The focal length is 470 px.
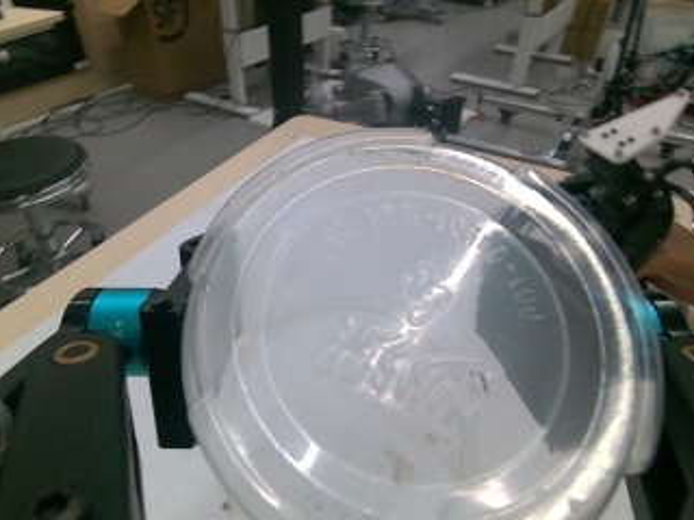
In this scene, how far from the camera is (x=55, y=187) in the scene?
1038 mm

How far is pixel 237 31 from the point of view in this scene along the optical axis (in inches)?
81.43

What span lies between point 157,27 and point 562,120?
1.957 meters

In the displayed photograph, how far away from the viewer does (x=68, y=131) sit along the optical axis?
2.146 meters

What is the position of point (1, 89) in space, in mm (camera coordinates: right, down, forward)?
(-1620, -798, 2091)

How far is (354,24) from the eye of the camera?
3.100 m

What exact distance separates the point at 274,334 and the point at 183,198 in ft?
1.901

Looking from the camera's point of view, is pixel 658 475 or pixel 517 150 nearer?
pixel 658 475

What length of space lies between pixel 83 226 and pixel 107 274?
3.485 ft

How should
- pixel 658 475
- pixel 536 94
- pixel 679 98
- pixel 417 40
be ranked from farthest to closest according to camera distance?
pixel 417 40 → pixel 536 94 → pixel 679 98 → pixel 658 475

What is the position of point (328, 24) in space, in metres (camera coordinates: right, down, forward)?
(-0.104, -1.285, 2.558)

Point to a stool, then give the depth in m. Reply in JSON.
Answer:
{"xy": [16, 172], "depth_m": 1.025}

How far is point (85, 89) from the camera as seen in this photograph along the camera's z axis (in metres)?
2.420

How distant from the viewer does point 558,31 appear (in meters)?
2.692

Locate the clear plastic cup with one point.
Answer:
[417, 334]

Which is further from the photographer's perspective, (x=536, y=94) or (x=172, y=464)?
(x=536, y=94)

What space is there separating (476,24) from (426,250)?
4.101 m

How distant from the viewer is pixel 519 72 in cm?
252.5

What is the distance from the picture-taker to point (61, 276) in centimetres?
48.4
